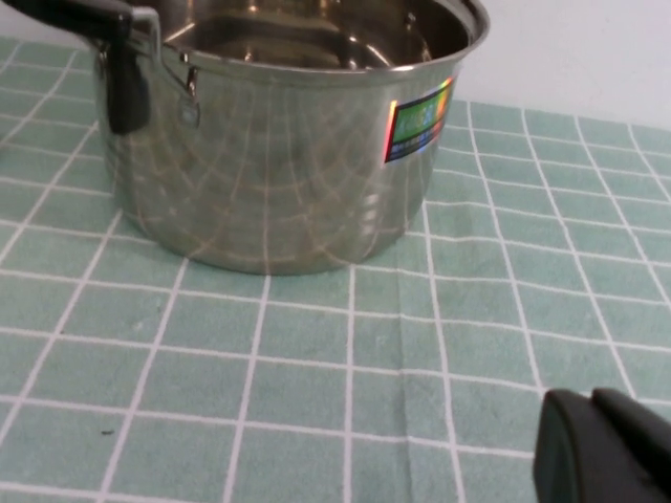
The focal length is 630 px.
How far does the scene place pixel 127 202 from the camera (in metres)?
0.365

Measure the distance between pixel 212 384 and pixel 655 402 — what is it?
234 mm

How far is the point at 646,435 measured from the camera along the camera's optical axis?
9.7cm

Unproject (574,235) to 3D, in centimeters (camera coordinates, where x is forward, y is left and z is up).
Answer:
(44.9, -16.9, 2.1)

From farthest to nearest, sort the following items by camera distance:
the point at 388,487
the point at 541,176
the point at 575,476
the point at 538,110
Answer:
the point at 538,110
the point at 541,176
the point at 388,487
the point at 575,476

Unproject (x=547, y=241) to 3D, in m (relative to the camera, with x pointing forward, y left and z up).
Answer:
(0.440, -0.148, 0.016)

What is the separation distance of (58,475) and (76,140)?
259mm

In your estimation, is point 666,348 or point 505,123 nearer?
point 666,348

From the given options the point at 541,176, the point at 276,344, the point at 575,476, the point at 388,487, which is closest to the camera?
the point at 575,476

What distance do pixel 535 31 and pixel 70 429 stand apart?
48.0 centimetres

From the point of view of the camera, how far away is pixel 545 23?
1.795ft

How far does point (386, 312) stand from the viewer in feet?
1.199

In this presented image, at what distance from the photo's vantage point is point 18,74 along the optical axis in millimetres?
504

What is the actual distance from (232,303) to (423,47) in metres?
0.213

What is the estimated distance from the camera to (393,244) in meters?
0.414

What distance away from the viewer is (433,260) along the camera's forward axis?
40.7 cm

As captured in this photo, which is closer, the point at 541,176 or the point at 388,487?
the point at 388,487

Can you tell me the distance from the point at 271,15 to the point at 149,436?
310mm

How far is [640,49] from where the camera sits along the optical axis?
0.560m

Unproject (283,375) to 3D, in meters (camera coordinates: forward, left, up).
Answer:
(0.322, 0.025, -0.056)

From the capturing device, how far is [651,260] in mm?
439

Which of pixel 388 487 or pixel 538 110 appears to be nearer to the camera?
pixel 388 487

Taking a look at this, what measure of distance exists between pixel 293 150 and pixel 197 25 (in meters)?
0.178
